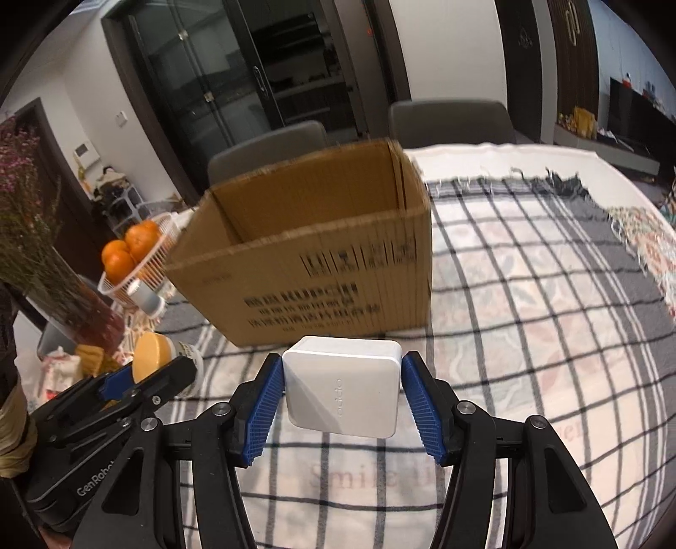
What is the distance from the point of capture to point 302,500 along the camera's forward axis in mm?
180

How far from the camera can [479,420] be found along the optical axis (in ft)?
0.221

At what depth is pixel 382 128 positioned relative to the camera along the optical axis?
4.561 ft

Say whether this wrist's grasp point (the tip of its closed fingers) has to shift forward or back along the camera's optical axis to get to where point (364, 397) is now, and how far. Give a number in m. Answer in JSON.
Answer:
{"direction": "back", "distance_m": 0.022}

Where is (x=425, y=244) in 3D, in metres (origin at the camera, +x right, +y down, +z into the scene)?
(0.058, -0.032, 0.172)

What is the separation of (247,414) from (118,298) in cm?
55.9

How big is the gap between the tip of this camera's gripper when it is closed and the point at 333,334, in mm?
143

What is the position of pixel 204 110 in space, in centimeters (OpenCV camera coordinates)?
(-82.9, -109.3, 112.6)

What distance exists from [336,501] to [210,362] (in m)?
0.230

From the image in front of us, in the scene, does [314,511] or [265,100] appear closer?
[314,511]

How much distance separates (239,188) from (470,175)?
0.422 m

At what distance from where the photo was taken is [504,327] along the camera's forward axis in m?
0.239

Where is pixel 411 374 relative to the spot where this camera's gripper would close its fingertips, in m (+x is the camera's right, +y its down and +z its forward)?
(0.027, -0.002, -0.029)

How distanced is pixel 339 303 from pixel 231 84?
155.3cm

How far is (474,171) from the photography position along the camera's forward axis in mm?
441

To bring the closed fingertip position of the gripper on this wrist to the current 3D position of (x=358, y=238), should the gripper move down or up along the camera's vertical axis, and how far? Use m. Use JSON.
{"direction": "up", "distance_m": 0.071}

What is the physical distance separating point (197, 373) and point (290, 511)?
16.3 cm

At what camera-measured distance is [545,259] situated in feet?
0.896

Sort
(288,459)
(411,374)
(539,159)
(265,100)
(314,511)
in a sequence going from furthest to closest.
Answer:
(265,100), (539,159), (288,459), (314,511), (411,374)

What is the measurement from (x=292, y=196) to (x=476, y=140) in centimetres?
56.8

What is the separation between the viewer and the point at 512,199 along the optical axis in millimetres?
362

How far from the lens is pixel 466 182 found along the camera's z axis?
0.417 m

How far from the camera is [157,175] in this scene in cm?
130.5

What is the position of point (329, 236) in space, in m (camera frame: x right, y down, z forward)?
(-0.008, -0.035, 0.166)

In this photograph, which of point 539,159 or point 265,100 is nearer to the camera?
point 539,159

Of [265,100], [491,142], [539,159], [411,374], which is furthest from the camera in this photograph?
[265,100]

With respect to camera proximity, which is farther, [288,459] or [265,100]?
[265,100]
